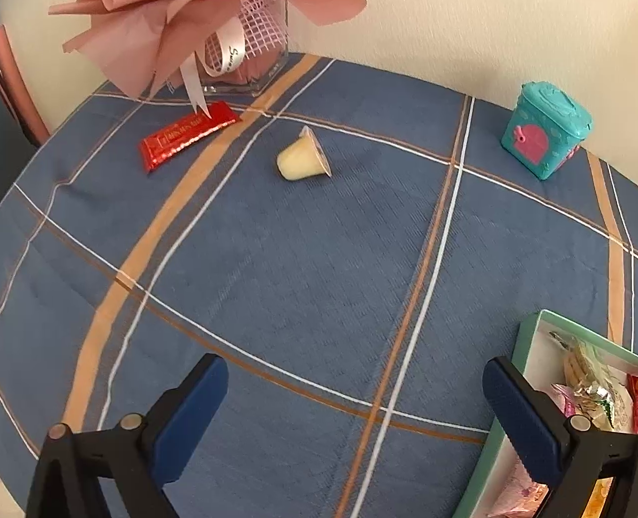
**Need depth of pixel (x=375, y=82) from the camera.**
346 mm

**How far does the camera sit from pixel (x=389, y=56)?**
349 mm

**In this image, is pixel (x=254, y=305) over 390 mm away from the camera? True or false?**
False

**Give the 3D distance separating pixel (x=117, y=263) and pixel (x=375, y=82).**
360 mm

